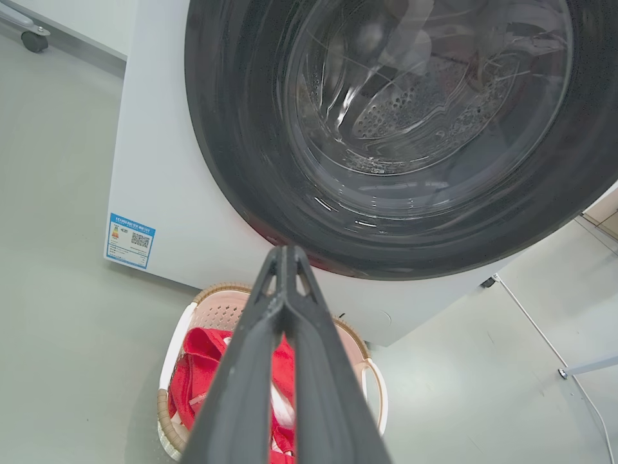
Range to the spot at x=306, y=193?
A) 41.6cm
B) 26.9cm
A
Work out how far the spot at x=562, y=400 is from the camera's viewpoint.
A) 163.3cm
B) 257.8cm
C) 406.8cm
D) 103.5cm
D
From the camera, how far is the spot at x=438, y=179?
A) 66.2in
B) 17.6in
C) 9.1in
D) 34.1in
B
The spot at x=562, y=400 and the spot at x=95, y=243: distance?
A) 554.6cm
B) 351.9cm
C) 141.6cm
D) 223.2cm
C
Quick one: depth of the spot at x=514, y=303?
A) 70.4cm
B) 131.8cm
B
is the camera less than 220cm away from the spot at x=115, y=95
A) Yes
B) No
A
